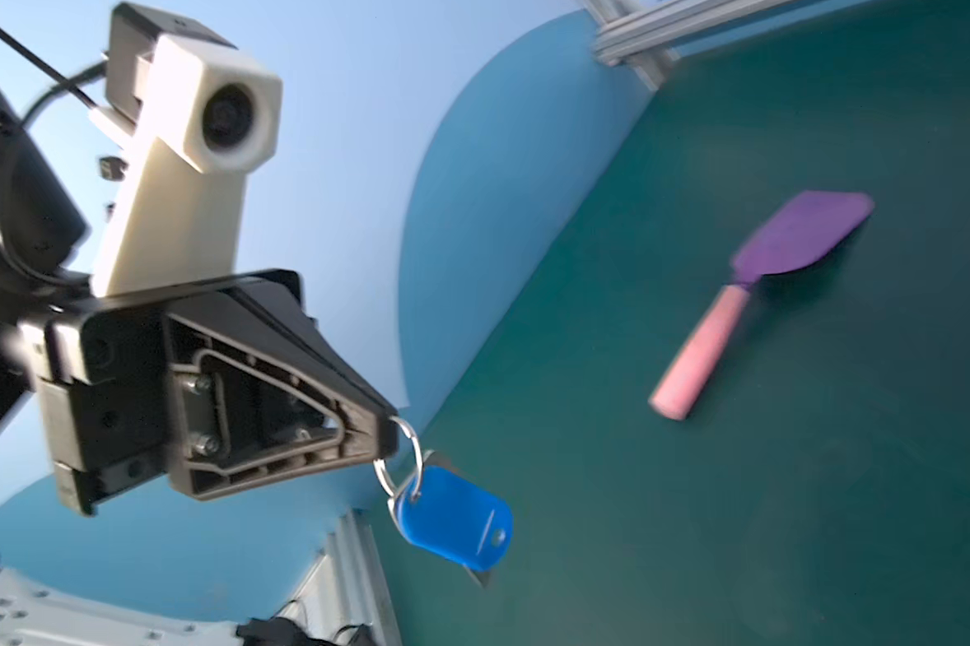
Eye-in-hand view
**Question:** I'm trying to figure out the layout here. Is the blue tag on the left or the right of the pink handle in the photo?
a. left b. right
**Answer:** a

**Question:** Hey, the place where the blue tag near column 454, row 523 is: how would the purple shovel near column 810, row 225 have to move to get there, in the camera's left/right, up/down and forward/back?
a. 26.0 cm right, 13.7 cm up, 24.7 cm back b. 26.0 cm left, 13.7 cm down, 24.7 cm back c. 26.0 cm right, 13.7 cm down, 24.7 cm back d. 26.0 cm left, 13.7 cm up, 24.7 cm back
**Answer:** b

**Question:** If the pink handle stays put, does the blue tag need a nudge closer to the camera or farther from the camera to meet it?
a. closer b. farther
**Answer:** b

**Question:** The blue tag stays where it is. Does the pink handle need to move up or down in the image to get there?
a. down b. up
**Answer:** a

